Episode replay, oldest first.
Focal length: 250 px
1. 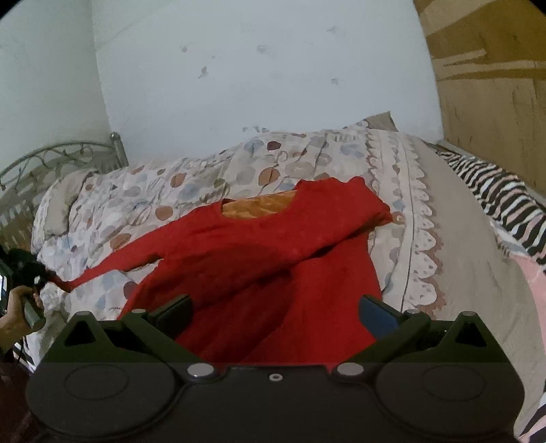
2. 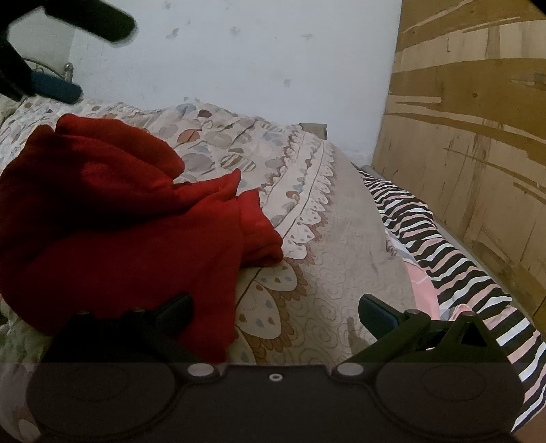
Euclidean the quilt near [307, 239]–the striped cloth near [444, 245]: 297 mm
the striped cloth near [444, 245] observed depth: 403 mm
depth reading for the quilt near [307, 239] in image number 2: 295 mm
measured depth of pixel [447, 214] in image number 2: 718 mm
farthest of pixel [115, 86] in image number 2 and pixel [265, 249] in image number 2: pixel [115, 86] in image number 2
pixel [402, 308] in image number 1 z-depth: 215 mm
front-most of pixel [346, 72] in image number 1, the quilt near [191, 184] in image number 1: the quilt near [191, 184] in image number 1
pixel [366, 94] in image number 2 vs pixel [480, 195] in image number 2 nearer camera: pixel [480, 195] in image number 2
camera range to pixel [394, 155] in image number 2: 1171 mm
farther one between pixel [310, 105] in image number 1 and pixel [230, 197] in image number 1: pixel [310, 105] in image number 1
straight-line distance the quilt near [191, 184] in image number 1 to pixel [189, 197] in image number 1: 42 mm
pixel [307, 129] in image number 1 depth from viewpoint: 1424 mm
